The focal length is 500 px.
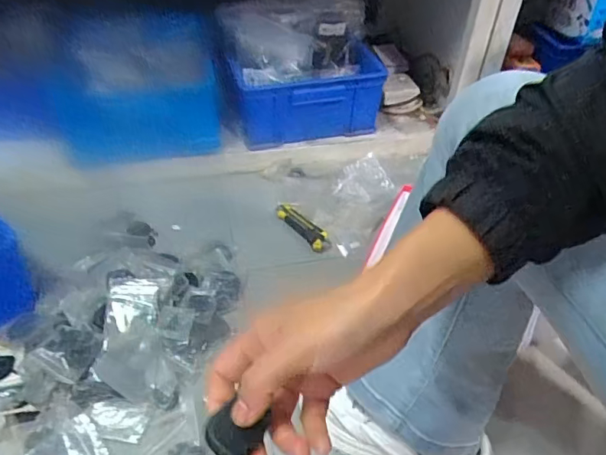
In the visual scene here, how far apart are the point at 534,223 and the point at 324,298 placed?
12.5 centimetres

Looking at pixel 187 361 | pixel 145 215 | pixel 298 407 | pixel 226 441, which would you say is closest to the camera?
pixel 226 441

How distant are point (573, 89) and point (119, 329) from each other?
61.3cm

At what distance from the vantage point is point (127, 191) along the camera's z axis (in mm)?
953

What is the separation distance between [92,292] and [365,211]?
0.51 m

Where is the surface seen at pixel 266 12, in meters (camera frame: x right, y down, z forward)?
(-0.069, -0.408, 0.948)

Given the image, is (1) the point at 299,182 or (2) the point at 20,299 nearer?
(2) the point at 20,299

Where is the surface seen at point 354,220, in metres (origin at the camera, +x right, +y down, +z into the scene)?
(0.097, -0.014, 0.939)

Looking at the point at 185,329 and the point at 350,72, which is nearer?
the point at 185,329

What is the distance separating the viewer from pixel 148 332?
69.3 cm

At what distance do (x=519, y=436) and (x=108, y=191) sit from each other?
78.8 cm

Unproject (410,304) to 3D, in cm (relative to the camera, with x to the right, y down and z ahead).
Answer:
(5.9, 4.2, 27.4)

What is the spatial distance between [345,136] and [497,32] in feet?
1.22

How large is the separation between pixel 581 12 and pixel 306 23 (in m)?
0.57

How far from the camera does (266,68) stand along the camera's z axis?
96.8cm

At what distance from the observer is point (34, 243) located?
3.087 feet

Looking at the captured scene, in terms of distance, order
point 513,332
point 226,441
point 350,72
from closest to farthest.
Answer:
point 226,441
point 513,332
point 350,72

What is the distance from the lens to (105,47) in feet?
3.31

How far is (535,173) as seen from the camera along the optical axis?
0.907ft

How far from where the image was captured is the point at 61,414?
0.61 meters

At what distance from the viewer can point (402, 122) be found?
1.13 metres

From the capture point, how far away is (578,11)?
1.03 m
